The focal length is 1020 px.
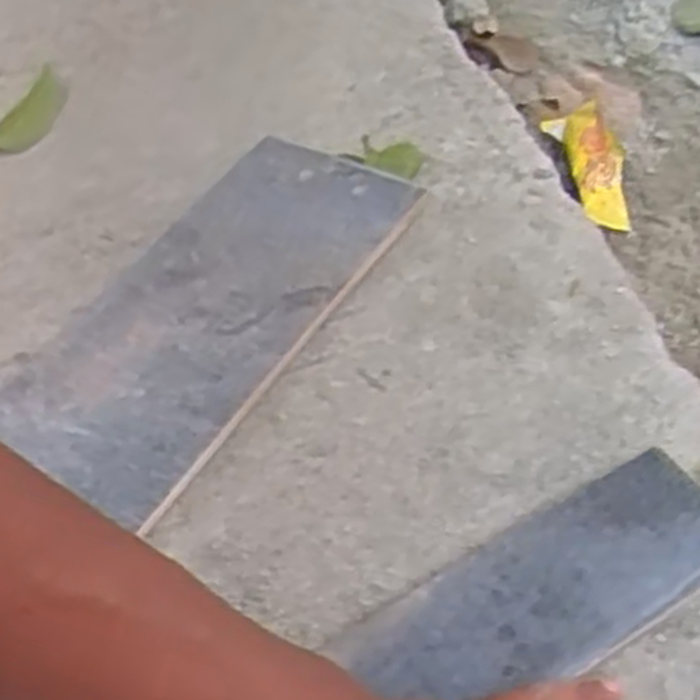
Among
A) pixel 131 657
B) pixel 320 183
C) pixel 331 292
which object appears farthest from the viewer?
pixel 320 183

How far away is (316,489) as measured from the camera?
500 millimetres

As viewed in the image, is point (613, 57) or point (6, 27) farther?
point (613, 57)

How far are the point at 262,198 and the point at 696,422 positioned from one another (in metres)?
0.28

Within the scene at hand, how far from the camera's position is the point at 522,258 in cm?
59.1

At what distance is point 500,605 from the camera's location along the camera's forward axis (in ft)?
1.44

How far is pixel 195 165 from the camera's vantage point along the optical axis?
66.7 centimetres

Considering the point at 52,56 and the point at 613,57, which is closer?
the point at 52,56

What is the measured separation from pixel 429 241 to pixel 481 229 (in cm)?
3.2

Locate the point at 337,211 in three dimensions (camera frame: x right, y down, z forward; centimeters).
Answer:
(-0.7, -8.0, 60.0)

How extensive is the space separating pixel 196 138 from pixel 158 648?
45.6 centimetres

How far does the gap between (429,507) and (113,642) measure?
22.7cm

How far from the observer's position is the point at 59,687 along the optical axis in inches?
11.24

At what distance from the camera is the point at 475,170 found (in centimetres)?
64.6

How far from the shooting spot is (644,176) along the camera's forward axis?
75.1 centimetres

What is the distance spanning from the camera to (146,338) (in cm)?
55.6

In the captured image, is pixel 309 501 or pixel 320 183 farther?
pixel 320 183

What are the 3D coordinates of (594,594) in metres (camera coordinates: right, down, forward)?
(0.106, 0.106, 0.436)

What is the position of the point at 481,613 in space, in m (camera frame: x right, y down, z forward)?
(0.057, 0.115, 0.437)

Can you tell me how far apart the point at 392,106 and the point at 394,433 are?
26.6cm

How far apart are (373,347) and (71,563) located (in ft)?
0.96

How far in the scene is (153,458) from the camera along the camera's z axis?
0.50 m

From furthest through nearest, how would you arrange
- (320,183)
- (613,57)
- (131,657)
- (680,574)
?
(613,57)
(320,183)
(680,574)
(131,657)
